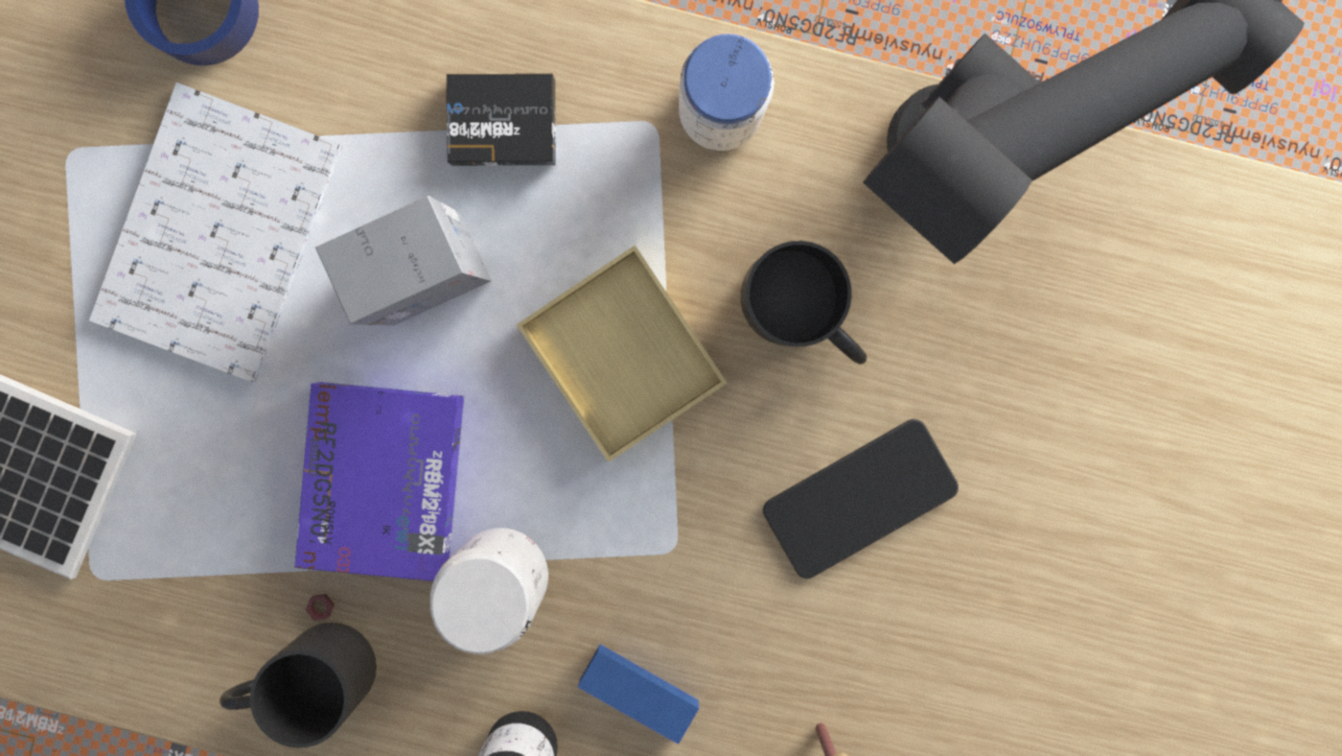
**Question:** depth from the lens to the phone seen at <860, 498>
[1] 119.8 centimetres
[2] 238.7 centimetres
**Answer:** 1

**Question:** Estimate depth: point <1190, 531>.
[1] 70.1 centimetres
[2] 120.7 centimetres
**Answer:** 2

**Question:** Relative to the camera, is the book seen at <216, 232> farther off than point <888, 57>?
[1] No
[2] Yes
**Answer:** 1

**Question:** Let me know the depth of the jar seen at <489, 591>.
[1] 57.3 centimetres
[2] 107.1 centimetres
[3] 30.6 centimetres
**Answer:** 2

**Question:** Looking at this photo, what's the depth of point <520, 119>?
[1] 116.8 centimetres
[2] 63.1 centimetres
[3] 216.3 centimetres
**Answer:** 1

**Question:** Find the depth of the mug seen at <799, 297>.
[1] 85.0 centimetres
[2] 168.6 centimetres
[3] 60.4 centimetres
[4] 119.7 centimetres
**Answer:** 4

